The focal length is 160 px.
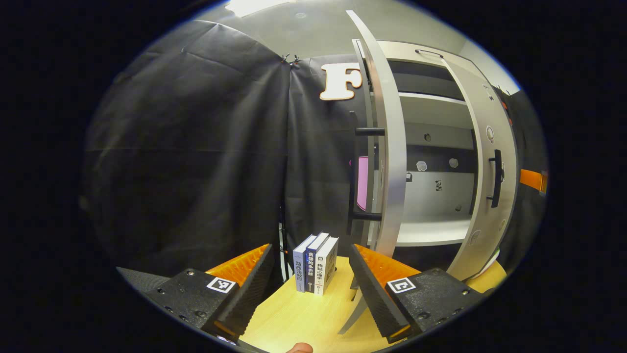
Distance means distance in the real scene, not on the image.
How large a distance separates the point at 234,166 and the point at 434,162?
2.456 feet

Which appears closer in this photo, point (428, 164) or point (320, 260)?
point (320, 260)

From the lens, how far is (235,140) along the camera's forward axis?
18.62 inches

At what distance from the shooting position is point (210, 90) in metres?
0.35

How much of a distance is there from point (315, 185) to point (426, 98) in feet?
2.06

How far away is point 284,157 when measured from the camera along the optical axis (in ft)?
2.36

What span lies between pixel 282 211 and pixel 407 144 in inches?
25.83

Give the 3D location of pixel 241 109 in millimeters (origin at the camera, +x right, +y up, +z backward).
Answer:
(-263, 292, -478)

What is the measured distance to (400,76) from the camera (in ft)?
1.30

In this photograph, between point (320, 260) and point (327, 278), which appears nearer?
point (320, 260)

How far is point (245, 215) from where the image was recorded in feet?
1.70

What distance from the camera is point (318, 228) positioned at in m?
0.78

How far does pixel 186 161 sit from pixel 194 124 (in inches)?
4.92

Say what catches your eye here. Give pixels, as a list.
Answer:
- wooden table (299, 318)

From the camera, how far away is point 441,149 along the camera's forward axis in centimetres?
46.9

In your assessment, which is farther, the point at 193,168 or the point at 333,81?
the point at 333,81

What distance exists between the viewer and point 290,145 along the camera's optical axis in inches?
29.01

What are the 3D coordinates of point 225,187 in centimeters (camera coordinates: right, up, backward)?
(-28.0, -3.0, -44.7)
